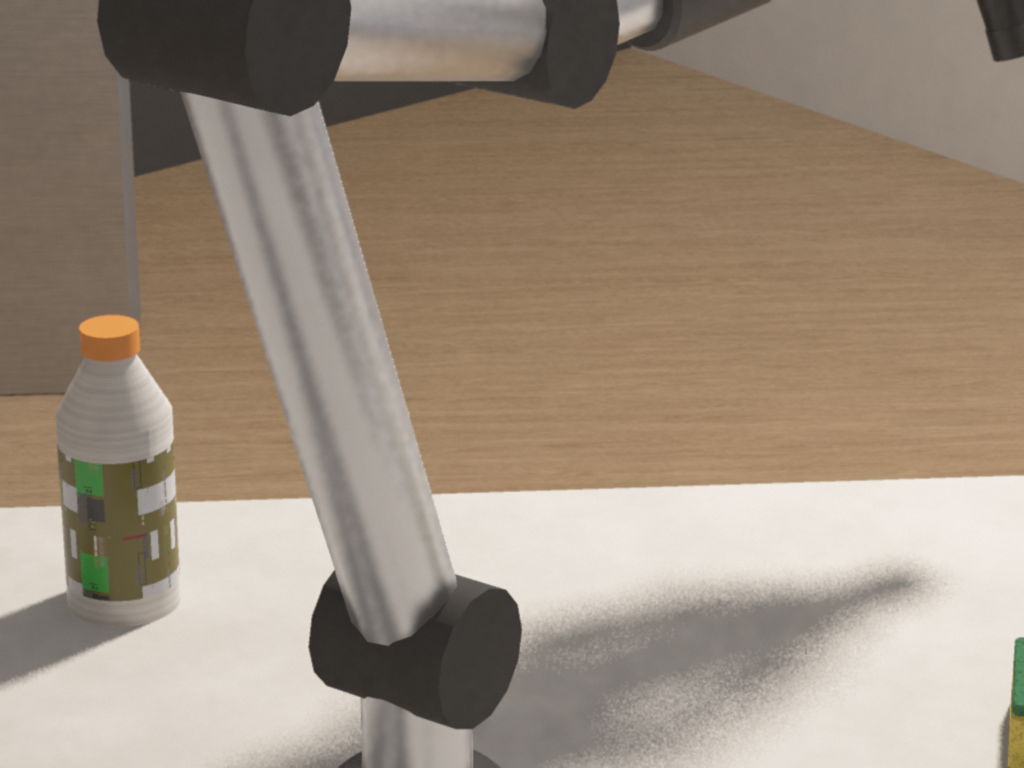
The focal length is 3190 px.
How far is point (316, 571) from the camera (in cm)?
171.9
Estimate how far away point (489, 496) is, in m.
1.805
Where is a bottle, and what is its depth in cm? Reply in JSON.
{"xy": [117, 483], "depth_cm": 162.8}
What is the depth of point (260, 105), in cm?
117.9
